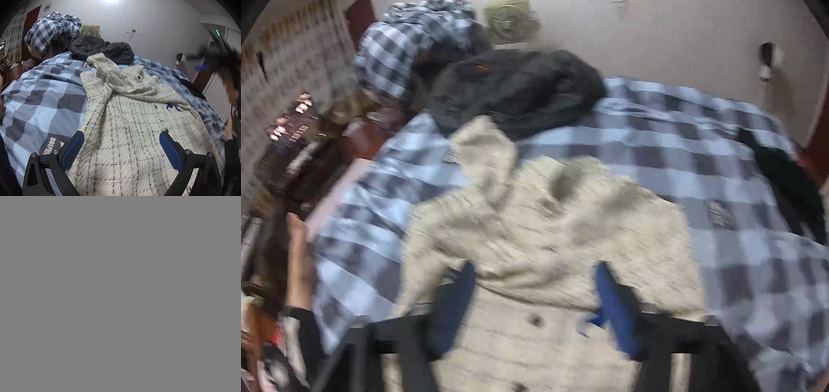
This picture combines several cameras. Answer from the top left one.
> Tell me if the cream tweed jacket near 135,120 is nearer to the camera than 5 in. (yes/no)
no
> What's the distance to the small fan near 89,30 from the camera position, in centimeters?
130.3 cm
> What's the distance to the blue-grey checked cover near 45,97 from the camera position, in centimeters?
22.3 cm
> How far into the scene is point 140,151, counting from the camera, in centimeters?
18.5 cm
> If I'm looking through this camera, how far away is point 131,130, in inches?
8.7 in
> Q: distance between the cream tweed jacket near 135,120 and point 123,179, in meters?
0.164 m
